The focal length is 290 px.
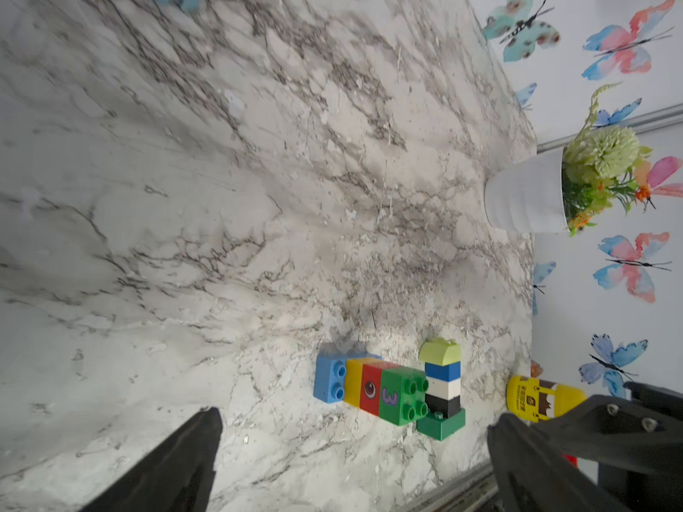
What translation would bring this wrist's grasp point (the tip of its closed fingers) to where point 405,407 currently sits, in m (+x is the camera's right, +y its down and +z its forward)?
(0.041, 0.048, 0.104)

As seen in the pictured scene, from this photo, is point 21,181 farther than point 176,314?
No

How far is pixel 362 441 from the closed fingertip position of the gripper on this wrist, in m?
0.216

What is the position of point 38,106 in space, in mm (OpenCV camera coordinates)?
(-142, -66, 142)

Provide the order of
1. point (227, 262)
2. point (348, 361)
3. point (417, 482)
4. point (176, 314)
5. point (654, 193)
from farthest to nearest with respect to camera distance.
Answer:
point (654, 193), point (417, 482), point (348, 361), point (227, 262), point (176, 314)

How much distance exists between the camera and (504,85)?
59.3cm

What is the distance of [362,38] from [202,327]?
29.7 cm

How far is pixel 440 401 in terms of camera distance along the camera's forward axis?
33.3cm

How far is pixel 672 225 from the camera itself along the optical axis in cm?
57.7

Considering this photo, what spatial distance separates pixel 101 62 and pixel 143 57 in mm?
21

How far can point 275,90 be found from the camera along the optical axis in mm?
227

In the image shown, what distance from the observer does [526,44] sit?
53.1 cm

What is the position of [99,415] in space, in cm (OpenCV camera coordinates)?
(-12.3, 7.6, 15.1)

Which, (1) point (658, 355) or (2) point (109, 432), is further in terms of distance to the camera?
(1) point (658, 355)

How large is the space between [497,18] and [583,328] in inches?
25.42

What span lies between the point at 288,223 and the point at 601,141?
43.6 cm

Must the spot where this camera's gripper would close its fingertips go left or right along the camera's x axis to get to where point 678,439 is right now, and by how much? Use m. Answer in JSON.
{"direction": "right", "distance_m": 0.162}

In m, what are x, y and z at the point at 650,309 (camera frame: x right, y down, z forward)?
(0.653, 0.105, 0.577)

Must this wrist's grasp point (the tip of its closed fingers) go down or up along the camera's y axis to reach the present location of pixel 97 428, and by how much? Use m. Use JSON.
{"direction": "down", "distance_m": 0.030}

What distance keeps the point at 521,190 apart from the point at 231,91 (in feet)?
1.421

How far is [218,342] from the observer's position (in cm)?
19.1

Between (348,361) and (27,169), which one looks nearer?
(27,169)

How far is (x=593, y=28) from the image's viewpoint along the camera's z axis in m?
0.485

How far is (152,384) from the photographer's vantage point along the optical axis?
0.166 meters

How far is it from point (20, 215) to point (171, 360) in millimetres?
95

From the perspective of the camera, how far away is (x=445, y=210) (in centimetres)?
40.3

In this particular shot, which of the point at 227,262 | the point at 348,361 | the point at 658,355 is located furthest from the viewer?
the point at 658,355
